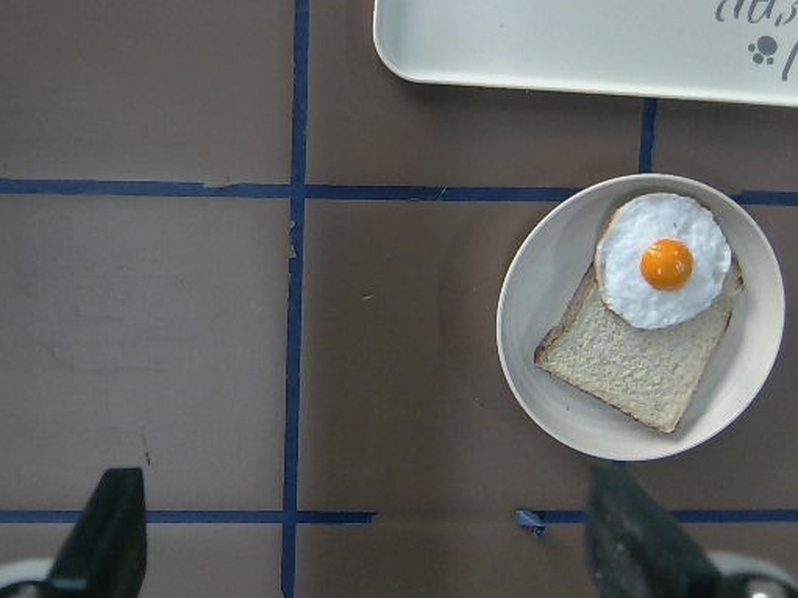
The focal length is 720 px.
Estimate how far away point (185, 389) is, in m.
0.510
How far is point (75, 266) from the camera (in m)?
0.496
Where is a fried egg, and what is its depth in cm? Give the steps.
Location: (664, 255)
Endpoints: (620, 314), (703, 207)
Size in the image = sqrt((703 - 620)^2 + (314 - 207)^2) = 135 px
Real size ≈ 9.0 cm
Distance = focal length * real size / size in the image = 720 * 9.0 / 135 = 48.0 cm
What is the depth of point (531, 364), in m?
0.507
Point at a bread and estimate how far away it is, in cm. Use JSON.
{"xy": [647, 372], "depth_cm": 49.9}
